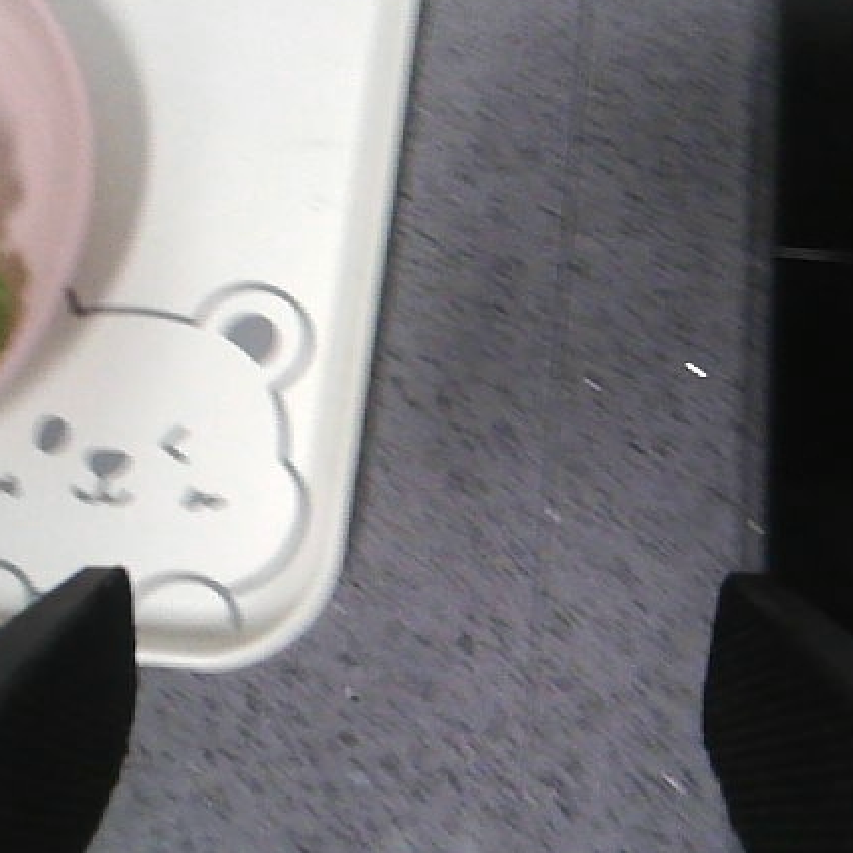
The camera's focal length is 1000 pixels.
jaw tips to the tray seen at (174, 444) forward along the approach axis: 16.1 centimeters
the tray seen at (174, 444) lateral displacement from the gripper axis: 7.2 centimeters to the left
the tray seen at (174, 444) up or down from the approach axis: down
